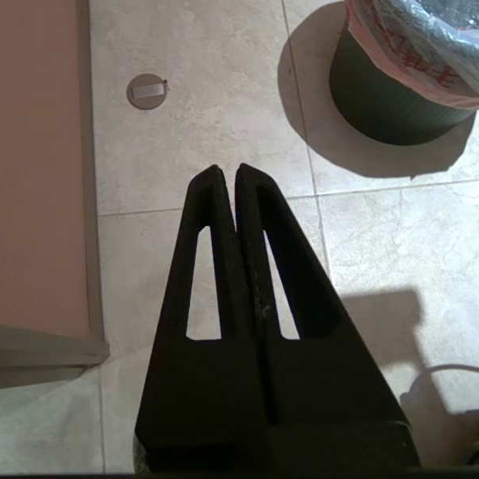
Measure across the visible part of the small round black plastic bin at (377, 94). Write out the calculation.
Actual span: about 17.6 cm
Opposite edges: (331, 63), (439, 136)
Span in the image = sqrt((439 - 331)^2 + (136 - 63)^2) = 130 px
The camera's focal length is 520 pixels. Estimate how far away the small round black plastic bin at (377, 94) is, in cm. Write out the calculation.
Distance = focal length * actual span / span in the image = 520 * 17.6 / 130 = 70.4 cm
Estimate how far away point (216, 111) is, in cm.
76.6
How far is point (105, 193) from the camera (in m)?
0.722
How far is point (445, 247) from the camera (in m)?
0.690
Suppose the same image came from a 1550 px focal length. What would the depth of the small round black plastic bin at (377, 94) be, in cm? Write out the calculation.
Distance = focal length * actual span / span in the image = 1550 * 17.6 / 130 = 209.8 cm
